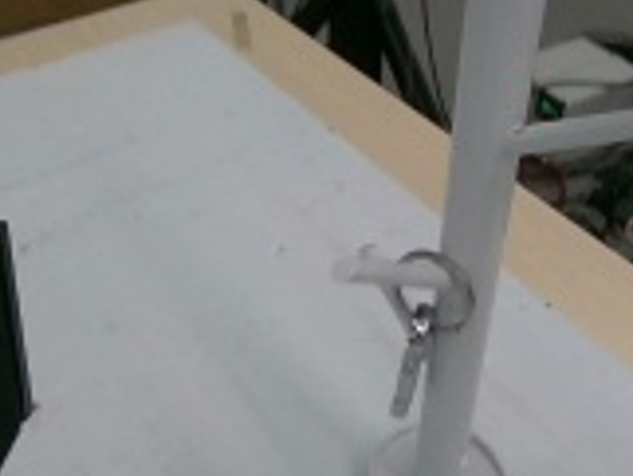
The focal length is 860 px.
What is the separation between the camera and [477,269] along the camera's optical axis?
25.5 cm

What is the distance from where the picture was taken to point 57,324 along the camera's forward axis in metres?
0.435

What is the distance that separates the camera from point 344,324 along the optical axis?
431 millimetres

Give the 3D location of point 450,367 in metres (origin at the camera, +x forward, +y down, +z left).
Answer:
(0.291, 0.044, -0.046)

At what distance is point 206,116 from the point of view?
1.881 ft

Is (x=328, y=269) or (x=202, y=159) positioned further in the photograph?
(x=202, y=159)

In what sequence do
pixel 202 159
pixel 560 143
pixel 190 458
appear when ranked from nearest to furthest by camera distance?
pixel 560 143 < pixel 190 458 < pixel 202 159

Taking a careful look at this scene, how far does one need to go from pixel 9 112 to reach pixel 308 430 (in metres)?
0.329

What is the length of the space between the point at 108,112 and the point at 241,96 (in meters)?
0.091

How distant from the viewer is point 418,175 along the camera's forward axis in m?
0.535

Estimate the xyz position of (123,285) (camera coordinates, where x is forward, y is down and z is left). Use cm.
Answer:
(45.4, 2.5, 10.1)

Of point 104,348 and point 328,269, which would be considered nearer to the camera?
point 104,348

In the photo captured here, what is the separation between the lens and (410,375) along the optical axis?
0.992ft

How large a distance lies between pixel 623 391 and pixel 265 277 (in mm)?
187

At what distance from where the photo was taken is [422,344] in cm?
29.2

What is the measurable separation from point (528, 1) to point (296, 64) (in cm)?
44.9

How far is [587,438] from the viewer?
372mm

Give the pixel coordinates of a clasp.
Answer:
[414,320]
